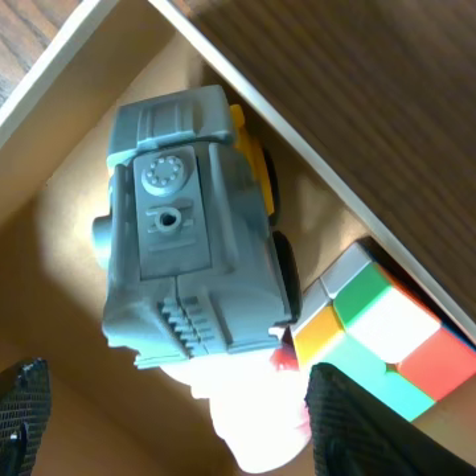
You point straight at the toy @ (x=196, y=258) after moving 0.5 centimetres right and 2.0 centimetres up.
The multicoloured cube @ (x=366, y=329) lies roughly 11.1 centimetres from the fingertips.
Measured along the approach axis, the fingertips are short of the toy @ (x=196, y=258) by 2.7 centimetres.
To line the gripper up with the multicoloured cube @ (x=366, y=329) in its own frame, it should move 7.7 centimetres right and 3.6 centimetres down.
